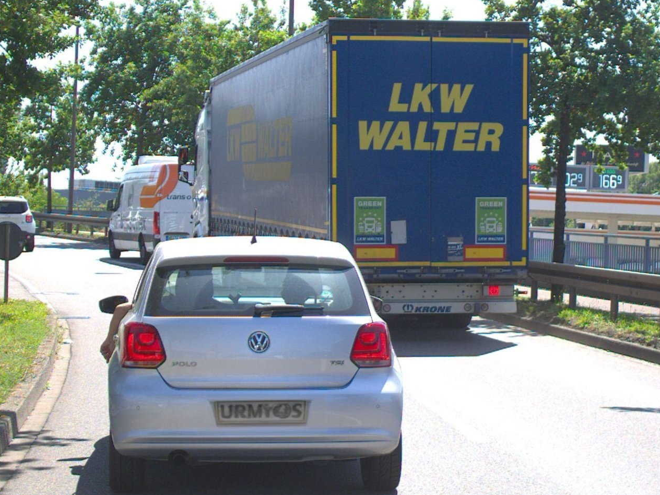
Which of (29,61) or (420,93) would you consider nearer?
(420,93)

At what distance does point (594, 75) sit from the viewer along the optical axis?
27799 mm

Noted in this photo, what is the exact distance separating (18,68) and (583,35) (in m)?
8.94

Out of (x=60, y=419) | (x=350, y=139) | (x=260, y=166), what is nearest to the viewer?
(x=60, y=419)

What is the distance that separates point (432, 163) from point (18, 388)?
9032mm

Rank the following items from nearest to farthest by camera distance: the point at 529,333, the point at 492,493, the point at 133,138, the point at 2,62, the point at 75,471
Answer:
the point at 492,493 < the point at 75,471 < the point at 529,333 < the point at 2,62 < the point at 133,138

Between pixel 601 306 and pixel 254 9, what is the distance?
26128 mm

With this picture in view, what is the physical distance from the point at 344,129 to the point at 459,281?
131 inches

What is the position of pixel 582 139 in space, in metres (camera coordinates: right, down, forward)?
(3.96, -1.69, 28.11)

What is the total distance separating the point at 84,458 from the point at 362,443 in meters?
2.81

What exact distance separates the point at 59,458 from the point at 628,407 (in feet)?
18.3

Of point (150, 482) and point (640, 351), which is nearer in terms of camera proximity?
point (150, 482)

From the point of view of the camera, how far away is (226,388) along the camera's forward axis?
9494 millimetres

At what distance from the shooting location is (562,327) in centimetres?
2429

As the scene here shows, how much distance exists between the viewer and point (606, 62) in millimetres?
27476

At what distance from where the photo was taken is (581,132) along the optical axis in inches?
1107

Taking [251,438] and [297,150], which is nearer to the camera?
[251,438]

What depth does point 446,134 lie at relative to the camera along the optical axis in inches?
871

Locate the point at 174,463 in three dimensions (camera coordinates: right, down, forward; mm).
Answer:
(-834, 1151, 9572)

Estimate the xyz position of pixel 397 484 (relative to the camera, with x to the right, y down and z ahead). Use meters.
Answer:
(0.37, 1.30, 9.86)

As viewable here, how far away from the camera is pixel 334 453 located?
9.47 m

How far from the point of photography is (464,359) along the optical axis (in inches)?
774

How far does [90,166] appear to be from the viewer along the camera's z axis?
70835 millimetres
